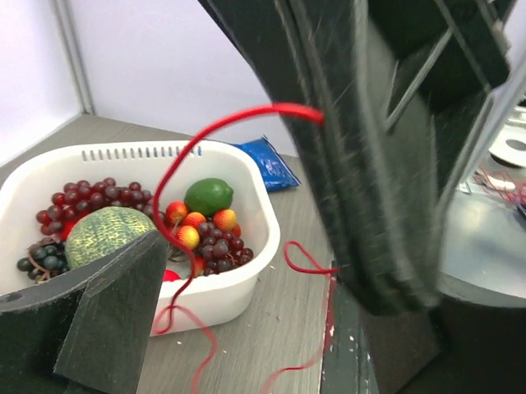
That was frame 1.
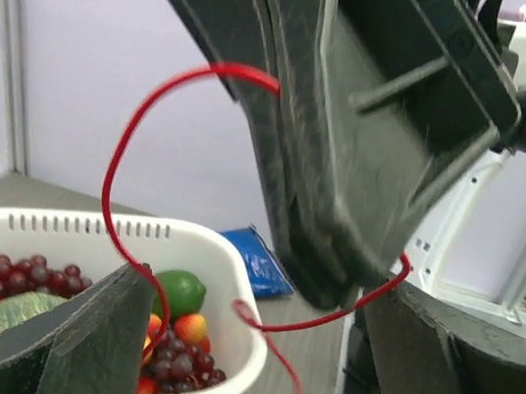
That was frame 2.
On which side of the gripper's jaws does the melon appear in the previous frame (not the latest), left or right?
Left.
